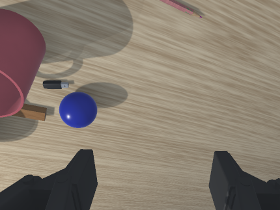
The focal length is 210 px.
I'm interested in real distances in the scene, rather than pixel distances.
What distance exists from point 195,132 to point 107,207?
0.565 metres

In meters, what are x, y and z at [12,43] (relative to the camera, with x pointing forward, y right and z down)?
(0.266, -0.151, -0.072)

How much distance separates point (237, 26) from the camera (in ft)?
1.087

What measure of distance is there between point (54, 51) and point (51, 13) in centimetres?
6.0

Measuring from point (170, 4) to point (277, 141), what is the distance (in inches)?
19.88

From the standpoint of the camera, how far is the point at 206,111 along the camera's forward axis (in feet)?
1.539

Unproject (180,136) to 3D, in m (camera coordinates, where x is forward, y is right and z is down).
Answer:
(0.531, 0.103, 0.080)

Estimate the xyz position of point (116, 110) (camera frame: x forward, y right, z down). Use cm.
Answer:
(45.1, -4.8, 1.2)

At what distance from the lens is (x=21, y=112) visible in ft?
1.372

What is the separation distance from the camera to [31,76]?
285mm

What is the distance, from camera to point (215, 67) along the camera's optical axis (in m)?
0.385

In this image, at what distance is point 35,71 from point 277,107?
1.605 feet

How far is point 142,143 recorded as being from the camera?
54.5cm

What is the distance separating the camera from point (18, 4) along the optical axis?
11.65 inches

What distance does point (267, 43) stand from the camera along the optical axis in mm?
354

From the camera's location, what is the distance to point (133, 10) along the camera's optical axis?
12.12 inches
